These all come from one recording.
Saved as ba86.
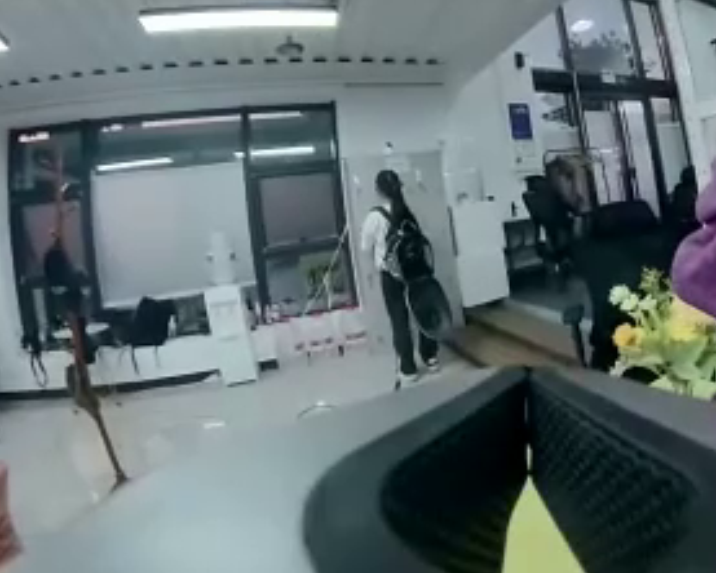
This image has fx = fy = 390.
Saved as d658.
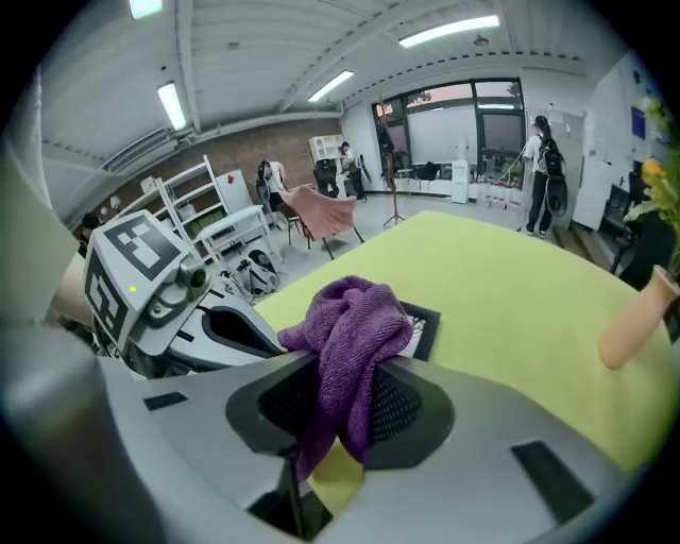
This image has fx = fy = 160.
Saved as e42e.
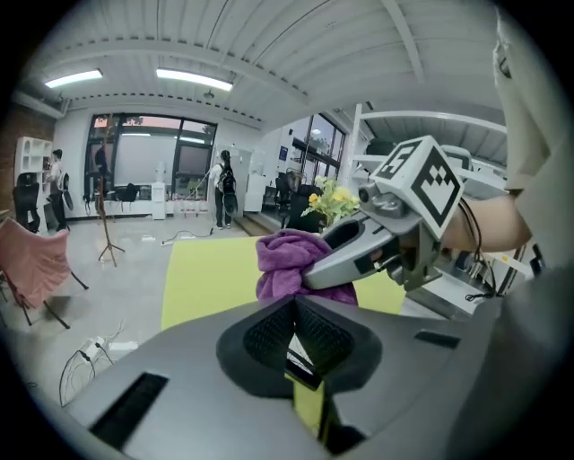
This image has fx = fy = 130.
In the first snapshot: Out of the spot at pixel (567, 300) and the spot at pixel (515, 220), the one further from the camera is the spot at pixel (515, 220).
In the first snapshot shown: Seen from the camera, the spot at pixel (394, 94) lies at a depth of 3.99 metres.
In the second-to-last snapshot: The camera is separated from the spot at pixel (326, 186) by 3.20 metres.
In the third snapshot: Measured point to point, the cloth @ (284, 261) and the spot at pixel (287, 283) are 0.02 metres apart.
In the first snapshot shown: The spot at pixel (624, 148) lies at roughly 4.58 metres from the camera.
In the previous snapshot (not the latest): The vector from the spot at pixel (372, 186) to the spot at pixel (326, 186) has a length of 1.94 metres.
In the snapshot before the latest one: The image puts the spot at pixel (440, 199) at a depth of 3.07 metres.
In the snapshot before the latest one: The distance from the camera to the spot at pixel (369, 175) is 4.12 metres.
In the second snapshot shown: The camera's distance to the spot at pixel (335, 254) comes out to 2.00 metres.
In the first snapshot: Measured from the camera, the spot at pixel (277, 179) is 4.20 metres away.
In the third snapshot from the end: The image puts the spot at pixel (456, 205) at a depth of 3.70 metres.
